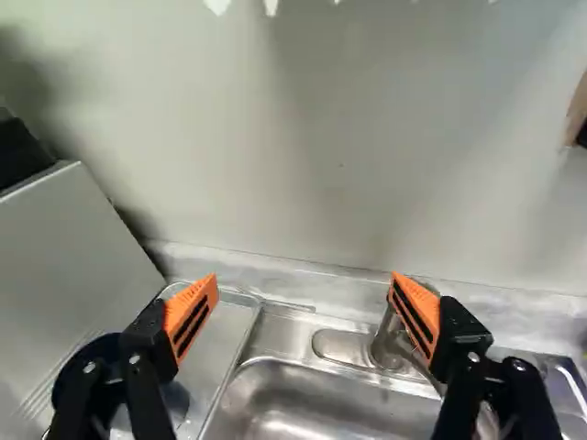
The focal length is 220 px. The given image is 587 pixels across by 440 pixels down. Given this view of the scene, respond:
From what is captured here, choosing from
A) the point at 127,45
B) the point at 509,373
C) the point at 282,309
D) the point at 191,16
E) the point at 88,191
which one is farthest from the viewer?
the point at 282,309

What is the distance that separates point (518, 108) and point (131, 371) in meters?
0.382

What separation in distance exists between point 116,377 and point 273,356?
1.133 ft

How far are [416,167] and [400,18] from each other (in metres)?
0.155

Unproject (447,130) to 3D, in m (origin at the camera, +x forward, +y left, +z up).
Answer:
(0.252, -0.169, 0.114)

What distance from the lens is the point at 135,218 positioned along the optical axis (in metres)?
0.494

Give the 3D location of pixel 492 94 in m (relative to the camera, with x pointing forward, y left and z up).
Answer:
(0.222, -0.200, 0.140)

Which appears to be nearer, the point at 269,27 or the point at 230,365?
the point at 269,27

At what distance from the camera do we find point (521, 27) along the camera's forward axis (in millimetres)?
187

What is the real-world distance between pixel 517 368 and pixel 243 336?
41.5 cm

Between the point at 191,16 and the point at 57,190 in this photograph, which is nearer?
the point at 191,16

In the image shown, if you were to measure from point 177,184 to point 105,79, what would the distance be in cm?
17.3

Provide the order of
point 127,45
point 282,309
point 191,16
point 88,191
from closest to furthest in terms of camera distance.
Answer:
1. point 191,16
2. point 127,45
3. point 88,191
4. point 282,309

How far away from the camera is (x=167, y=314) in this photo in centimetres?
12.9

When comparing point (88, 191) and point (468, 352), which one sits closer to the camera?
point (468, 352)

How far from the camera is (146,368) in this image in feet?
0.326

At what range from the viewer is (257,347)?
0.414 m

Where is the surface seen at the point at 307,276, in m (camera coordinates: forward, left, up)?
(0.436, -0.012, -0.094)

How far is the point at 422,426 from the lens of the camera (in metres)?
0.387

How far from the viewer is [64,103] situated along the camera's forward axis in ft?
1.138

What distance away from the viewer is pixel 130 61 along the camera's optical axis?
28.6 cm

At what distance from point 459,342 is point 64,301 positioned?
1.582ft

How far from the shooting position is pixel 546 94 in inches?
8.28
